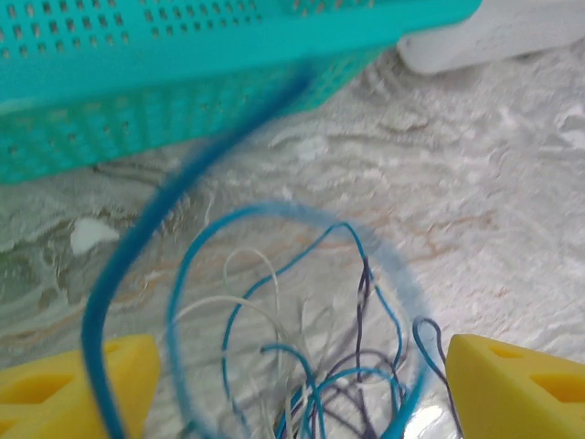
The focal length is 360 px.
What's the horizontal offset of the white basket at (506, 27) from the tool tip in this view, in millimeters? Best guess: 123 mm to the right.
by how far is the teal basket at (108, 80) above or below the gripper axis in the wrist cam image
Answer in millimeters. Roughly 65 mm up.
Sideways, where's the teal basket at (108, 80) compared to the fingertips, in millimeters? From here, 50 mm to the left.
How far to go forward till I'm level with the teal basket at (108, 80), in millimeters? It's 29 mm.
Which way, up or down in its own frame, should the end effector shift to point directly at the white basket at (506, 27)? Shift up.
